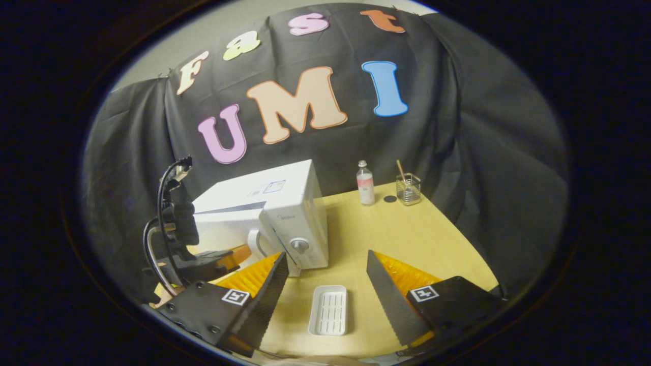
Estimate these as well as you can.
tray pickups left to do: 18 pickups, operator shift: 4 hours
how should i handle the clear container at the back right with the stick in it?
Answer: grip it gently around the sides and keep it upright so it doesn't tip over and the stick doesn't fall out.
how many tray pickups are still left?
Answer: 18 pickups
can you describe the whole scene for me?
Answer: a gripper with orange-lined jaws is reaching over a pale wooden table that holds a white microwave, a small white slotted tray, a bottle and a clear glass container with a stick in it. behind the table hangs a black cloth with colorful letters spelling "fast umi".
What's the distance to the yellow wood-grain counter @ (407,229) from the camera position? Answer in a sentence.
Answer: The camera is separated from the yellow wood-grain counter @ (407,229) by 454 mm.
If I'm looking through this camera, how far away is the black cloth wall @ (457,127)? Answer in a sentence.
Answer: Along the camera's viewing axis, the black cloth wall @ (457,127) is 534 mm out.
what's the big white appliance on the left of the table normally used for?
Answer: heating up food
